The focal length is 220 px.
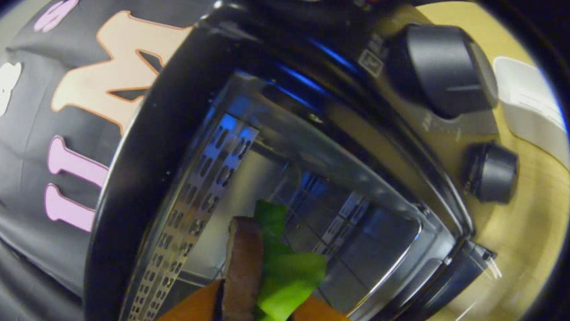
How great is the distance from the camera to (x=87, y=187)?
39.8 cm

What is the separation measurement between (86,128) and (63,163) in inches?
5.24

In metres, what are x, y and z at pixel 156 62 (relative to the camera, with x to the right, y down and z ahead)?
(-0.290, -0.286, 0.421)

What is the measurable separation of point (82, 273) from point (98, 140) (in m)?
0.530

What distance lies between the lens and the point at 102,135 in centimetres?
39.5

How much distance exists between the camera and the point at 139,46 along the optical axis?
393 millimetres

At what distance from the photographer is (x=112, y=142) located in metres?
0.409

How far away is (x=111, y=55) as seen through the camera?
36.6 cm

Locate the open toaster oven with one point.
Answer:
(289, 163)

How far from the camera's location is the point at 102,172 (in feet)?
1.336

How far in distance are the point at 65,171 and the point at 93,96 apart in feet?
0.787

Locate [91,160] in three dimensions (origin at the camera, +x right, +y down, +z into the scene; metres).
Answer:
(-0.464, -0.023, 0.392)

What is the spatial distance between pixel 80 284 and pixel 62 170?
1.602 feet

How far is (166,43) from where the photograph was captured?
42.0 cm

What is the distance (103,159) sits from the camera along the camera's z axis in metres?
0.405

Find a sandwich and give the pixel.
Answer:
[248, 279]
